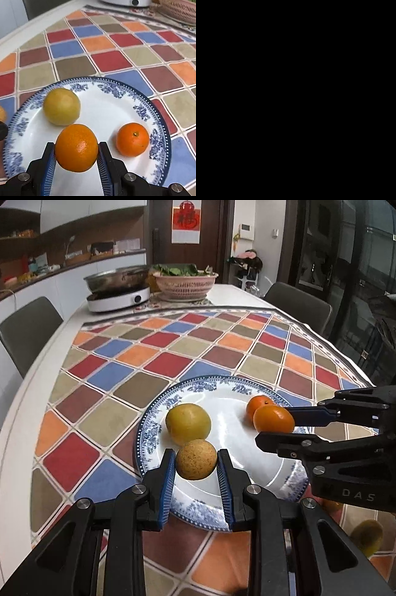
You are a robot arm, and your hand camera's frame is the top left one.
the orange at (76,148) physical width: 0.03 m
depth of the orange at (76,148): 0.10 m
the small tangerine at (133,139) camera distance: 0.17 m
